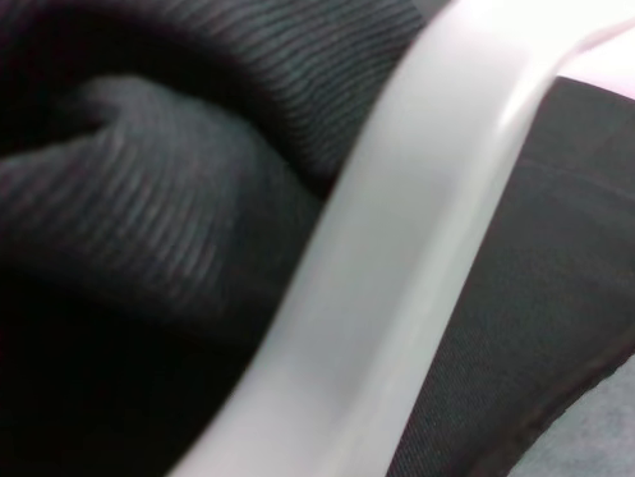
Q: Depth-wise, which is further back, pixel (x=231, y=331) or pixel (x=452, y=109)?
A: Pixel (x=231, y=331).
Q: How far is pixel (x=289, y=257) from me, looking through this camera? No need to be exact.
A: 3 inches.
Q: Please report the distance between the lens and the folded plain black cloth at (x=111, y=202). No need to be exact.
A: 2 inches.
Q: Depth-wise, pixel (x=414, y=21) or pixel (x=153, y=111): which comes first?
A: Pixel (x=153, y=111).
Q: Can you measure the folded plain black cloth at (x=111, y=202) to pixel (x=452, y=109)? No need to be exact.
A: 1 inch.
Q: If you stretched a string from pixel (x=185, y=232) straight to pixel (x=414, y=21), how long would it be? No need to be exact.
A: 2 inches.
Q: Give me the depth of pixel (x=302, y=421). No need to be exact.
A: 2 inches.
